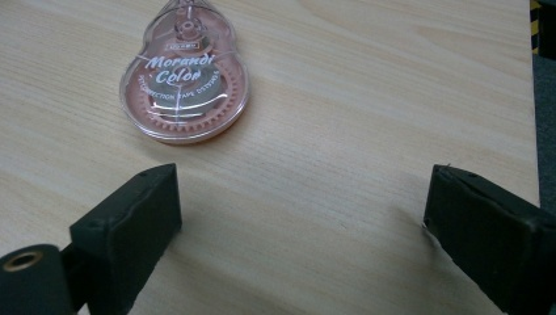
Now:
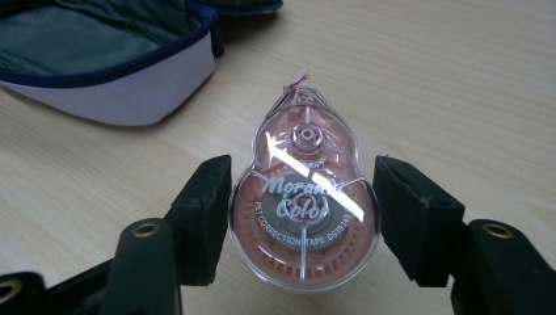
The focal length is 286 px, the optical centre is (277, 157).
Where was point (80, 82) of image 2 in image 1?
out of view
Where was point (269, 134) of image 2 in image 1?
moved
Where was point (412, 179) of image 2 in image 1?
on the gripper
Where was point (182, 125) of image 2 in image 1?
out of view
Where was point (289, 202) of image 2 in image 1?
moved
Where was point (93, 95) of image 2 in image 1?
out of view
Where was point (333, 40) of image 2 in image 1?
out of view
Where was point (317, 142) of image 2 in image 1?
moved
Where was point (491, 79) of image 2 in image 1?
out of view
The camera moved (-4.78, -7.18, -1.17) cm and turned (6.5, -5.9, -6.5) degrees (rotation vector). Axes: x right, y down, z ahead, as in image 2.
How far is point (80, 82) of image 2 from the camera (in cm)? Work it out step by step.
Same point in image 1: out of view, so can't triangulate
Depth ≈ 15.4 cm
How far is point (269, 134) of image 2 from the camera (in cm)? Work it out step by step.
Same point in image 1: it moved, so can't triangulate
Depth ≈ 9.3 cm
